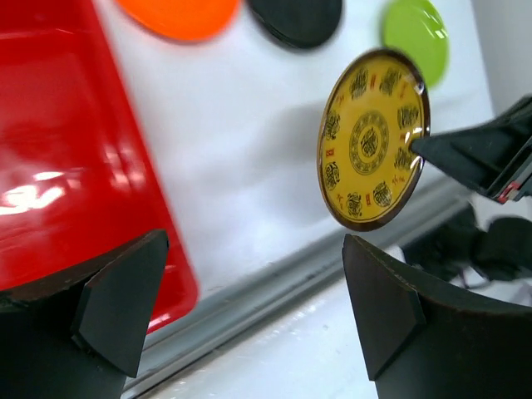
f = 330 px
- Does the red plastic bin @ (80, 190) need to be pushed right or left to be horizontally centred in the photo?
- Right
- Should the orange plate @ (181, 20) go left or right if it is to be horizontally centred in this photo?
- Right
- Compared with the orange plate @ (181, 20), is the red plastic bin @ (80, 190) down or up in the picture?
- Down
